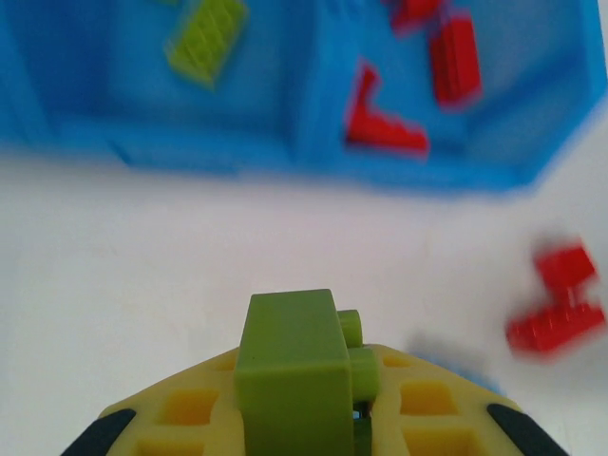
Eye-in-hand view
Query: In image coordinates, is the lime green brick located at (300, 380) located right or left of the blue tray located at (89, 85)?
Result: right
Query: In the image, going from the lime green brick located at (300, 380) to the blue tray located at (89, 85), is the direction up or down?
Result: up
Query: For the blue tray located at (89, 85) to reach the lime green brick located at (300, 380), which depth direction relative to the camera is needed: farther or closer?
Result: closer
